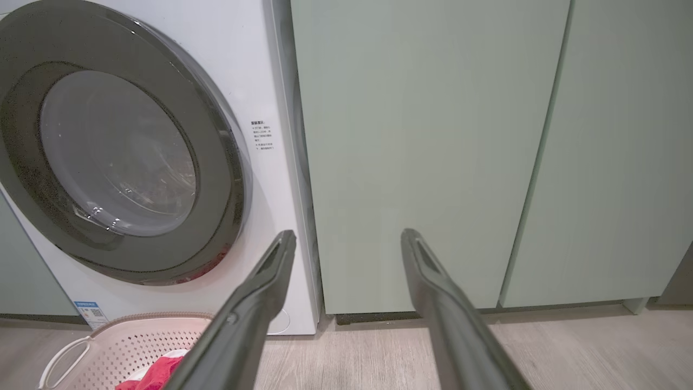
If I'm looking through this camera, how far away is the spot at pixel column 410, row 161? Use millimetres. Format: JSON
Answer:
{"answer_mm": 486}
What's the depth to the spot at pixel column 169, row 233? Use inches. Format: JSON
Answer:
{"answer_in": 20.8}
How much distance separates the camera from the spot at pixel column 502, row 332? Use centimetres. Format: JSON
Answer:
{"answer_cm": 69.2}
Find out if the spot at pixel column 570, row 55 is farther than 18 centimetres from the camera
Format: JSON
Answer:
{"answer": true}
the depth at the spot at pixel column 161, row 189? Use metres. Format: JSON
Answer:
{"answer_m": 0.536}
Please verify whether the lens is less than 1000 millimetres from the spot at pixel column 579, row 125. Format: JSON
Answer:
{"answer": true}
